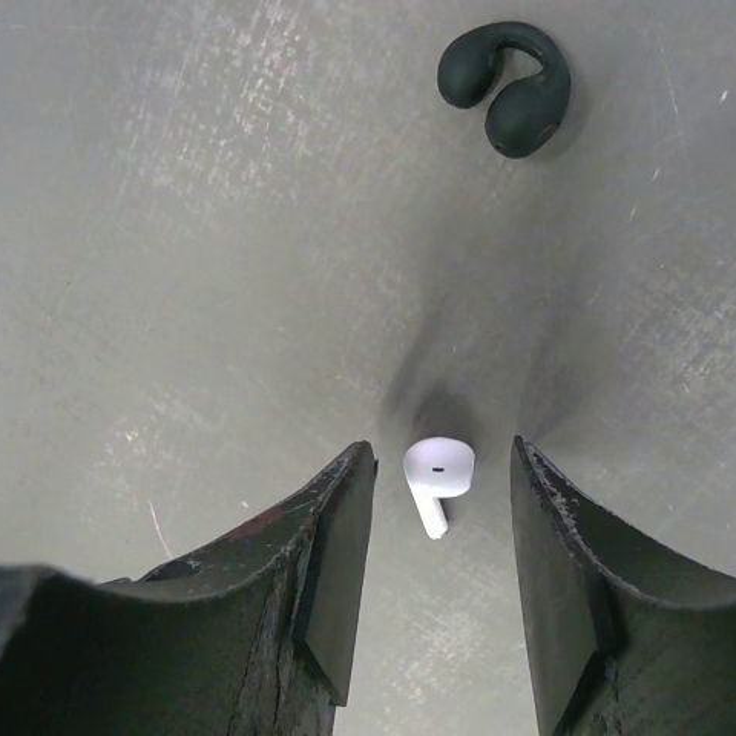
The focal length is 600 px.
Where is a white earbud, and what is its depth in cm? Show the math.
Position in the image: (437, 463)
Opposite edges: (412, 496), (471, 474)
Apparent size = √((471 − 412)² + (496 − 474)²) = 63 px
Physical size ≈ 1.7 cm
Distance = focal length × physical size ÷ apparent size = 600 × 1.7 ÷ 63 = 16.2 cm
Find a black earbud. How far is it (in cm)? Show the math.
Position in the image: (526, 114)
Opposite edges: (465, 36), (557, 128)
Apparent size = √((557 − 465)² + (128 − 36)²) = 130 px
Physical size ≈ 2.5 cm
Distance = focal length × physical size ÷ apparent size = 600 × 2.5 ÷ 130 = 11.5 cm
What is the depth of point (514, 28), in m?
0.116
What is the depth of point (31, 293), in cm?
16.3
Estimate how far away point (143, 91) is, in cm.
13.8
